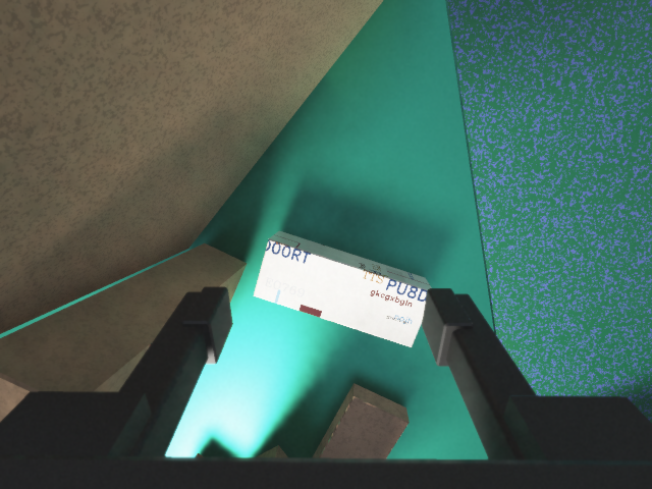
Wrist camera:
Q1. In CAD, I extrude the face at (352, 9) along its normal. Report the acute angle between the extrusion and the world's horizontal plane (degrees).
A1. 0 deg.

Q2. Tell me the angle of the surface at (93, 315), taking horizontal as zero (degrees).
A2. 90 deg.

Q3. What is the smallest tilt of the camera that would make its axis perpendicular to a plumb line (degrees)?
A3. 77 deg.

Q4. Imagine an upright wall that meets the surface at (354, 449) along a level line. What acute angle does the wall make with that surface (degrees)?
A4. 90 deg.

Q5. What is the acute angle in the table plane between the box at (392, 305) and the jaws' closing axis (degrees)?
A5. 17 deg.

